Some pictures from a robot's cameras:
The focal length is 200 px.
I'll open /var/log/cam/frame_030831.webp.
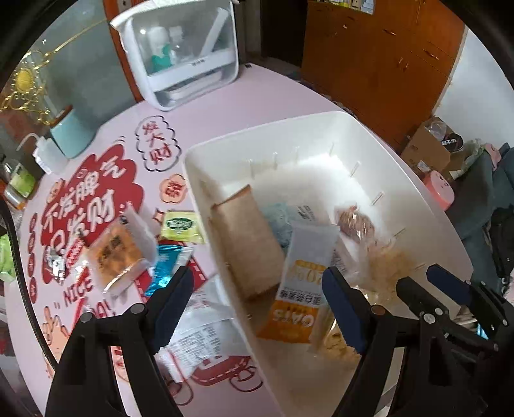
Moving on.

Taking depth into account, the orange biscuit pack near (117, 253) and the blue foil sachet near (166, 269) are 7.3 centimeters apart.
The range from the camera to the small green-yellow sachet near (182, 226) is 24.9 centimeters.
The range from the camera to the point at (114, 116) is 47.1 centimeters.
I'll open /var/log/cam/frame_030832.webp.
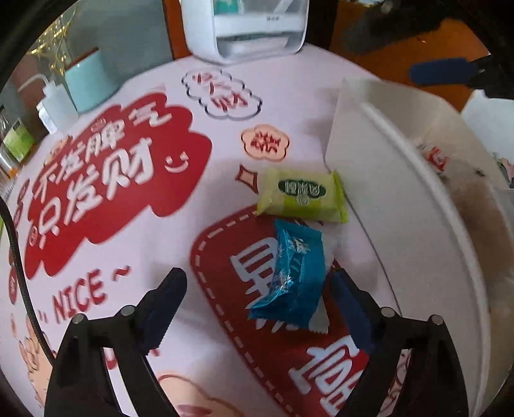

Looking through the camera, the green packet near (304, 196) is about 15.0 centimeters away.
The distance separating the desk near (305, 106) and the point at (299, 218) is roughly 17.8 centimeters.
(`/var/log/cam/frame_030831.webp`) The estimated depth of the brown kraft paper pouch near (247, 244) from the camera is 20.9 centimeters.
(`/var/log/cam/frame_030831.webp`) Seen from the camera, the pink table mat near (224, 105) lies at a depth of 40.4 centimeters.
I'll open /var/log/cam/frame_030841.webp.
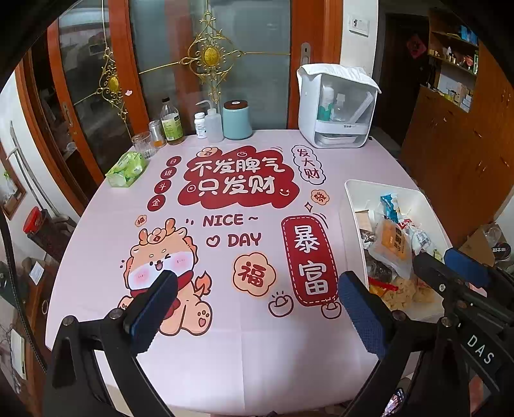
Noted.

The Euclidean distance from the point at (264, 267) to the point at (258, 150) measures 43.1 centimeters.
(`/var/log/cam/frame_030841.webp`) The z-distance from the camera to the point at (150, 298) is 7.8 centimeters.
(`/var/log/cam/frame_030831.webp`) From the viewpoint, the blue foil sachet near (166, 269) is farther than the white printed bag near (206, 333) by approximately 5.6 centimeters.
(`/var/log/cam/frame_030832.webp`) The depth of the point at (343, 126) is 12.8 centimeters.
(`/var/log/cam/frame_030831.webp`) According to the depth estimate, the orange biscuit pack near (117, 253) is 20.3 centimeters from the camera.
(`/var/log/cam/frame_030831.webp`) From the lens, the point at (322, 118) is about 25.0 centimeters away.
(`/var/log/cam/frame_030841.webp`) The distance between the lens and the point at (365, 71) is 54.8 centimeters.
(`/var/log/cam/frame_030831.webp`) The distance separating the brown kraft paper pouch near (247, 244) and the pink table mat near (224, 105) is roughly 35.3 centimeters.
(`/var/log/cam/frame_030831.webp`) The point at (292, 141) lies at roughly 26.8 centimeters from the camera.
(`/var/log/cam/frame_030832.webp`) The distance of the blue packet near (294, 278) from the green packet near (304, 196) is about 6.8 centimeters.
